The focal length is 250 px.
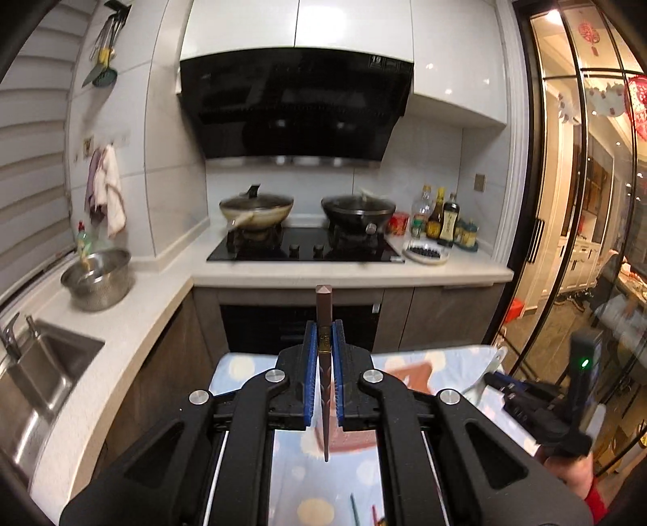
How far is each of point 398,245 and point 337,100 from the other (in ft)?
2.23

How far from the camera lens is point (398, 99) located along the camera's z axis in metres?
0.78

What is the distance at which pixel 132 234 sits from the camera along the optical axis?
0.68 meters

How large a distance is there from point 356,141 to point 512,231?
2.766ft

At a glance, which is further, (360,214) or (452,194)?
(452,194)

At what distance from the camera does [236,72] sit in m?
0.67

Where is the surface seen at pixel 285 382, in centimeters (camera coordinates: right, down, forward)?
(-1.2, 3.9, 7.3)

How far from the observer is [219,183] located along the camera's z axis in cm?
119.5

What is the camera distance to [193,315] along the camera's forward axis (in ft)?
2.58

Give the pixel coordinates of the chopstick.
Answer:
[324, 324]

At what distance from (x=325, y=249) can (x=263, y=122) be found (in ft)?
2.06

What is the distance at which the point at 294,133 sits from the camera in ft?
3.34

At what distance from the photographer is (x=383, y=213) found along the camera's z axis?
3.088ft

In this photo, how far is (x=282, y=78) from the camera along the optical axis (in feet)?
2.33

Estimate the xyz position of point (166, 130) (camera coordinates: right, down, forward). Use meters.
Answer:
(-0.583, -0.491, 0.692)

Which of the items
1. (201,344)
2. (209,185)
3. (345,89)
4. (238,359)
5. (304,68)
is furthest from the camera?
(209,185)

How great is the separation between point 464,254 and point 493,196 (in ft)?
1.11

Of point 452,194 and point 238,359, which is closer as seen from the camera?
point 238,359
